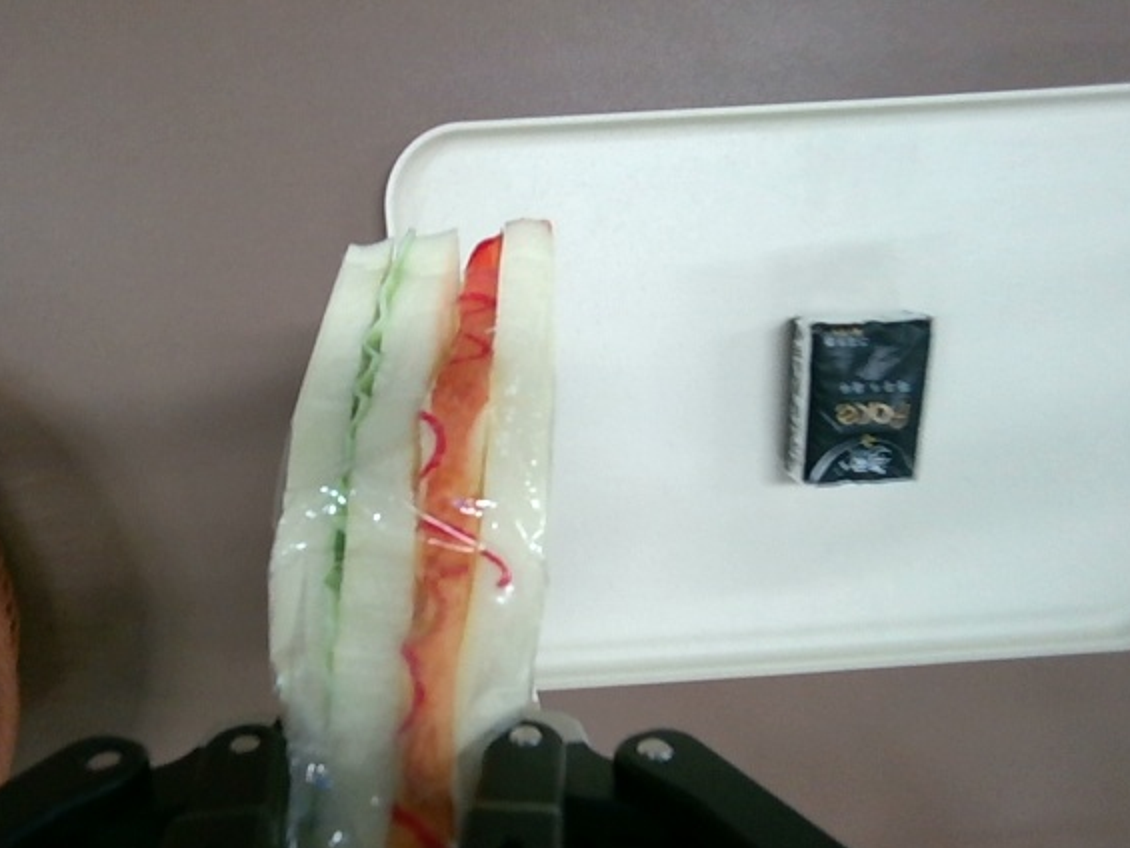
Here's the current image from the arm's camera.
Prompt: Which side of the image would the sandwich move toward on its way to the tray located at (701, 513), the left or the right?
Response: Right

Prompt: The sandwich doesn't move. Which way, right or left, does the packet need to travel in the image to reach it?
Response: Left

Prompt: Is the width of the packet small enough for fingers that open to 4.2 centimeters?
Response: Nope

Prompt: Which way in the image, up or down, should the robot move the sandwich to put it at the packet?
Response: Up

Prompt: Moving the tray located at (701, 513) so it sits at the sandwich: farther from the camera, or closer to the camera?
Response: Closer

Prompt: camera-relative depth of the packet versus the sandwich: closer or farther?
Response: Farther

